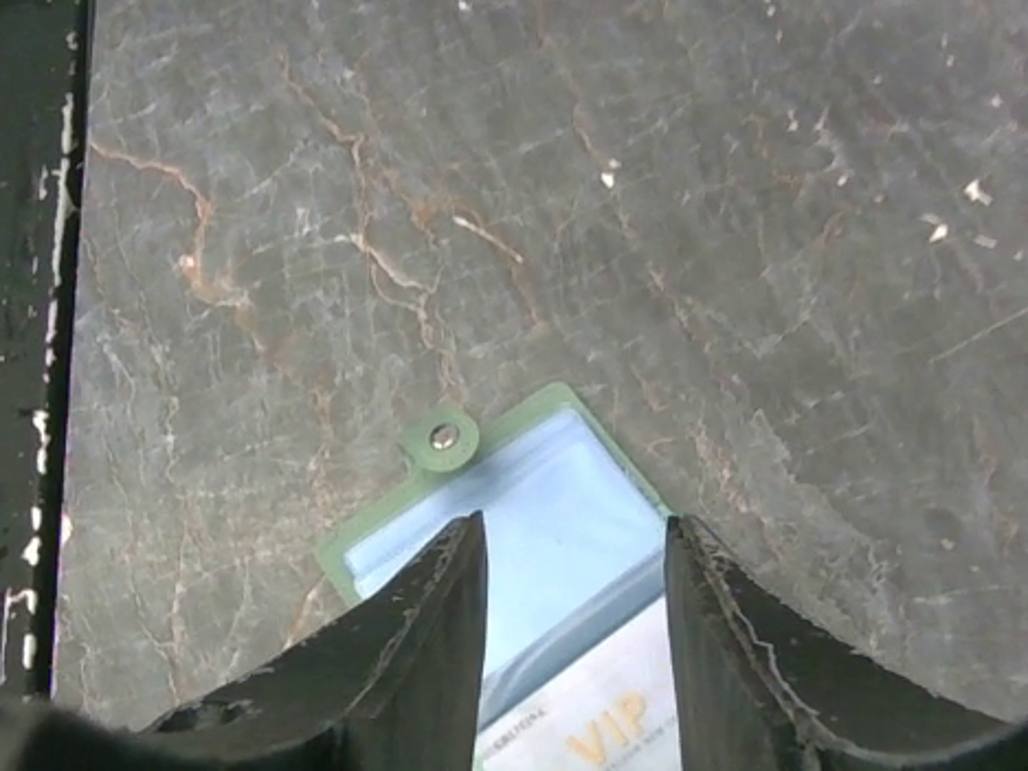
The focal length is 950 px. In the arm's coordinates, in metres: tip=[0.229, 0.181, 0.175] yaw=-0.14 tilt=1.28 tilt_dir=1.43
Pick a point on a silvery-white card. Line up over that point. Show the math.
Silvery-white card: pixel (578, 754)
Where the gripper would land: (575, 673)
Gap right in the image ≈ 0.001 m
Gap up in the image ≈ -0.024 m
Image right, in the arm's axes = (cos(yaw), sin(yaw)) = (cos(-0.14), sin(-0.14)) = (0.990, -0.140)
Image up, in the arm's axes = (-sin(yaw), cos(yaw)) = (0.140, 0.990)
Move = gap right × image right + gap up × image up = 0.001 × (0.990, -0.140) + (-0.024) × (0.140, 0.990) = (-0.002, -0.024) m
New position = tip + move = (0.229, 0.181) + (-0.002, -0.024) = (0.227, 0.157) m
Distance to move = √((-0.002)² + (-0.024)²) = 0.024 m
Lined up before the move (within 0.02 m)? 0.024 ≥ 0.02, so no
